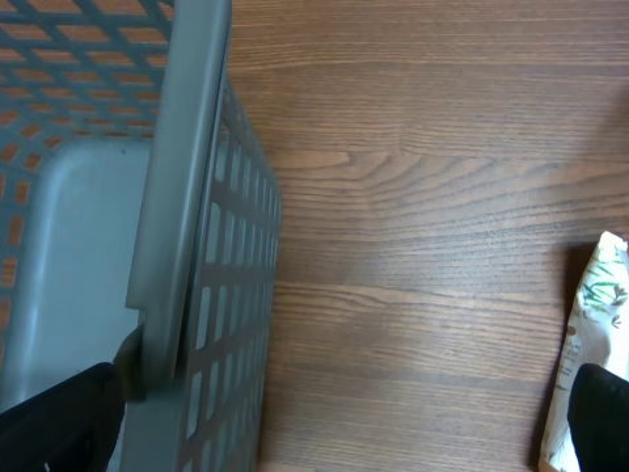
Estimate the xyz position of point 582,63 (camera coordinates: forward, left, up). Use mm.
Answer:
(369, -242, 156)

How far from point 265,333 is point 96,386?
282 millimetres

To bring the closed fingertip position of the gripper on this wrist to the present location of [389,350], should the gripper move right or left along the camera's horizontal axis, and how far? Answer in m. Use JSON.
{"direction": "right", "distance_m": 0.062}

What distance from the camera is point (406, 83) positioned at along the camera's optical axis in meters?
0.39

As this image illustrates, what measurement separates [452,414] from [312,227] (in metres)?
0.20

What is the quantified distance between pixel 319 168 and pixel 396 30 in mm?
152

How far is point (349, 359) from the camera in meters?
0.38

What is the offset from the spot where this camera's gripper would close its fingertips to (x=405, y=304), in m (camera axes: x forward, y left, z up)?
(0.278, -0.076, -0.027)

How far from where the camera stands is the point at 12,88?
0.32 m

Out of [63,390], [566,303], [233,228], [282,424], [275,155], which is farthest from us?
[275,155]

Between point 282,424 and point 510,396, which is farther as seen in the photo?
point 282,424

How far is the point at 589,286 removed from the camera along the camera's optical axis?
0.32 m

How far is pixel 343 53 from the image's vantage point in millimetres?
408

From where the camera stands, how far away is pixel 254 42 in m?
0.42

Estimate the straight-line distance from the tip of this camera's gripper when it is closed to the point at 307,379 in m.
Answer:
0.30

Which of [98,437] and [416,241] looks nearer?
[98,437]

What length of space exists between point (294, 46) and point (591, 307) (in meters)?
0.35

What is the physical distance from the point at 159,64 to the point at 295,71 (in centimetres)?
17.1

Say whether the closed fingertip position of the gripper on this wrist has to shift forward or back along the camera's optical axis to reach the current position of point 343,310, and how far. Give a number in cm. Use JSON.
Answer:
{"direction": "forward", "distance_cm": 28.7}

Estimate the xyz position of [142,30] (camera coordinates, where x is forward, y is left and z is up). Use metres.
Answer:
(0.254, 0.101, 0.121)

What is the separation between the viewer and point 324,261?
389 millimetres

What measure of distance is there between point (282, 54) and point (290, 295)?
0.23 metres

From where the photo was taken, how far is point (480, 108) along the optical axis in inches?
14.97

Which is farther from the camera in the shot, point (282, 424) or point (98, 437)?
point (282, 424)

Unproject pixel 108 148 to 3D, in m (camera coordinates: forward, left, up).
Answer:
(0.415, 0.196, 0.083)

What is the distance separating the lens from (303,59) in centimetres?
41.4

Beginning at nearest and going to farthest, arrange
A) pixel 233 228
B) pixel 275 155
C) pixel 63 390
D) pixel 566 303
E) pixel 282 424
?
pixel 63 390
pixel 233 228
pixel 566 303
pixel 282 424
pixel 275 155
